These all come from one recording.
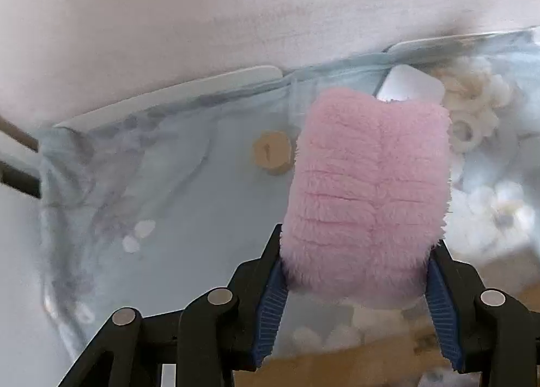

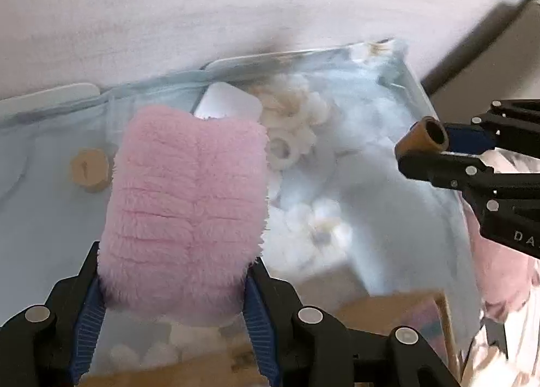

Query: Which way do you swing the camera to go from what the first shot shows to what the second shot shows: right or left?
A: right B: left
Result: A
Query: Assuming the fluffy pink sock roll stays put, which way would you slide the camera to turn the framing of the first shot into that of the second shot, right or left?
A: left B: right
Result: B
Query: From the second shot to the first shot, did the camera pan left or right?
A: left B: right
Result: A
